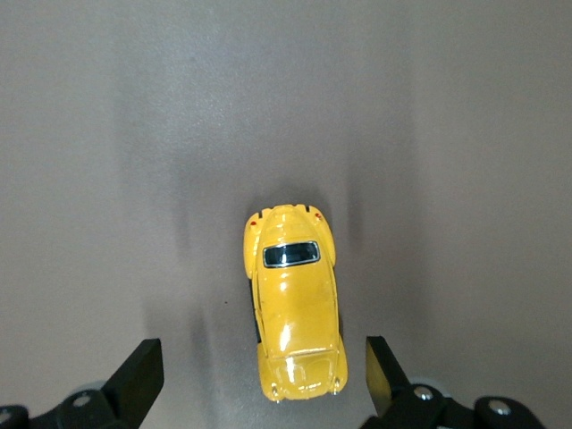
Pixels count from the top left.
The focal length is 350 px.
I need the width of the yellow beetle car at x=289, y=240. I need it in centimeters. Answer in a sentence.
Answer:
To grasp the yellow beetle car at x=289, y=240, the gripper must open about 4.3 centimeters.
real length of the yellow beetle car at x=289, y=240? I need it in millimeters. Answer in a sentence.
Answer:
In the real world, the longest dimension of the yellow beetle car at x=289, y=240 is about 104 millimeters.
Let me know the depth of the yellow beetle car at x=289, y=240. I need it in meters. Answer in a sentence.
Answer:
The distance from the camera to the yellow beetle car at x=289, y=240 is 0.174 meters.
